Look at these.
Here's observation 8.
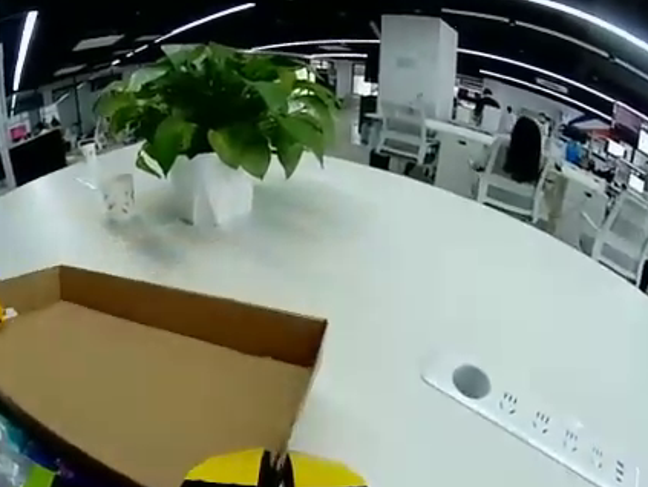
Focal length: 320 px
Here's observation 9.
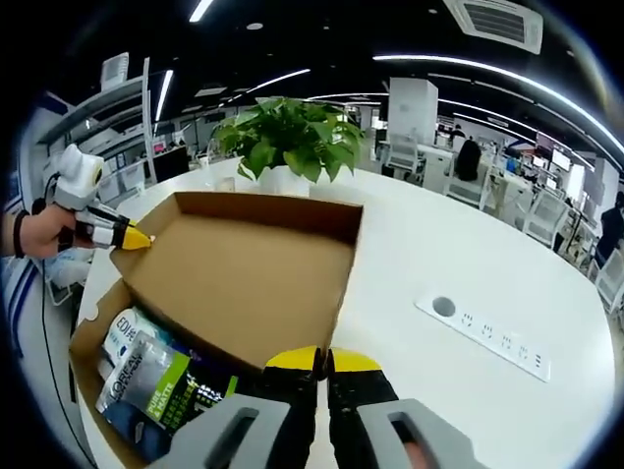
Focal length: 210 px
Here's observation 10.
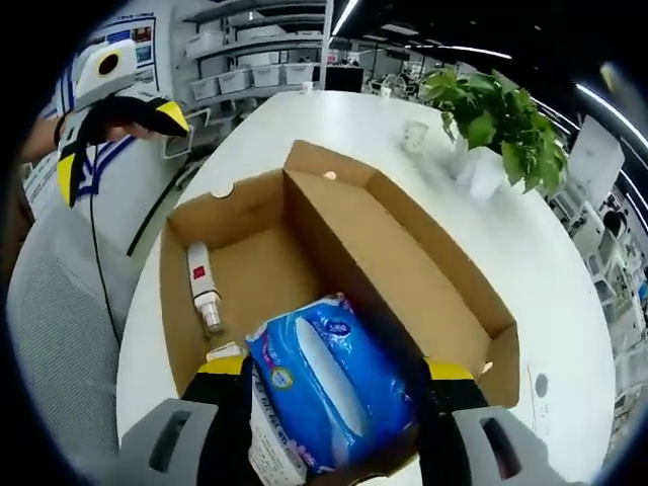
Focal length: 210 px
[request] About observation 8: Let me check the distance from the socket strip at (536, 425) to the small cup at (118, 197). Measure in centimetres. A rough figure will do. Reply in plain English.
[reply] About 69 cm, straight-line.
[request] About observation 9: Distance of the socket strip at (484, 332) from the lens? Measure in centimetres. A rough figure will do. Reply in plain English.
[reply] Maybe 20 cm.
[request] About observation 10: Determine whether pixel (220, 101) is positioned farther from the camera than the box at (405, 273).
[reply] Yep.
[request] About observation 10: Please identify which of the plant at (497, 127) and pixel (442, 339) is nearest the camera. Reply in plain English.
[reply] Pixel (442, 339) is closer to the camera.
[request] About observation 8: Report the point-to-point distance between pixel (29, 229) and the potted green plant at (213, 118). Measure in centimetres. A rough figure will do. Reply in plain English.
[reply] Straight line: 53 cm.
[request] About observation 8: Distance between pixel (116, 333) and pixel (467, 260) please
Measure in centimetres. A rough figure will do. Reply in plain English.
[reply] That's roughly 48 cm.
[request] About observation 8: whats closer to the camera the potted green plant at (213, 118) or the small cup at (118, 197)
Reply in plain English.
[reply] the potted green plant
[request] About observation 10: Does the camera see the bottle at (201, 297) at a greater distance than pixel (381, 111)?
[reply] Nope.
